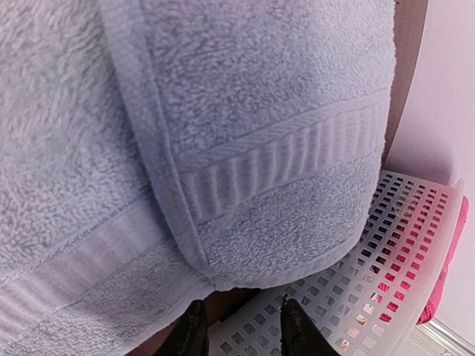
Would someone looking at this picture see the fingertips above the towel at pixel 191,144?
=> no
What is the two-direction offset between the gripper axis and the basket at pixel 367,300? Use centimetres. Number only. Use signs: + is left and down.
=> -8.6, 5.2
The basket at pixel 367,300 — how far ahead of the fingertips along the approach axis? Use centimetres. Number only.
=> 3.7
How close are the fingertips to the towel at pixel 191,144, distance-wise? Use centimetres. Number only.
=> 7.2
